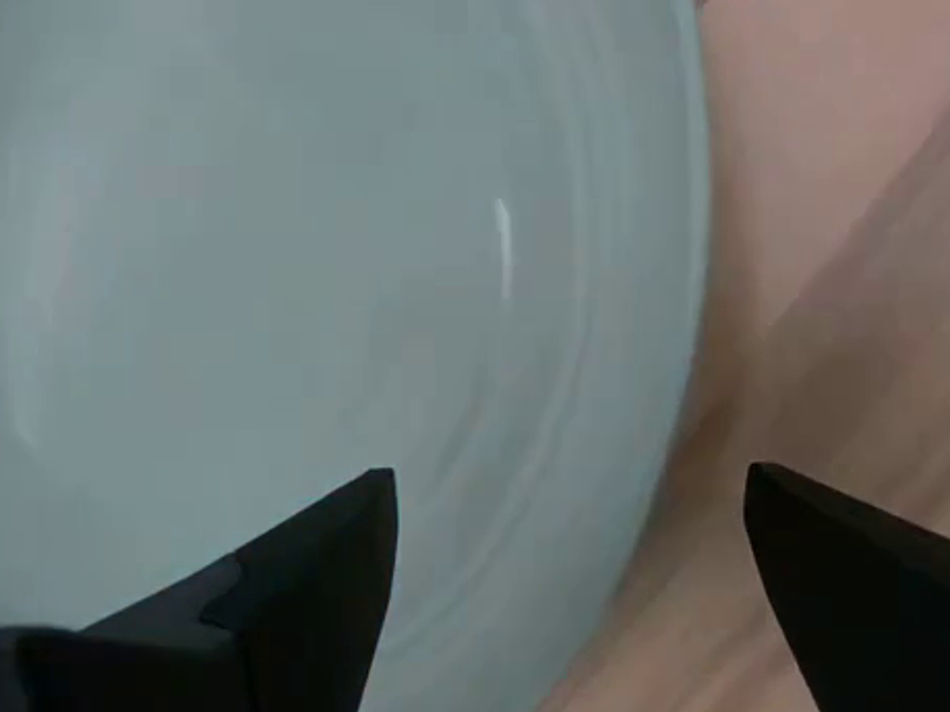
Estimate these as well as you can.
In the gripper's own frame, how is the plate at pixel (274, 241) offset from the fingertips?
0.064 meters left, 0.033 meters up and 0.057 meters forward
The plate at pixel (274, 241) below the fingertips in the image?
no
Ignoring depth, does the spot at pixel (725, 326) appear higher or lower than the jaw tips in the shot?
higher
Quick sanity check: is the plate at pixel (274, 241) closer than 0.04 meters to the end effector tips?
no
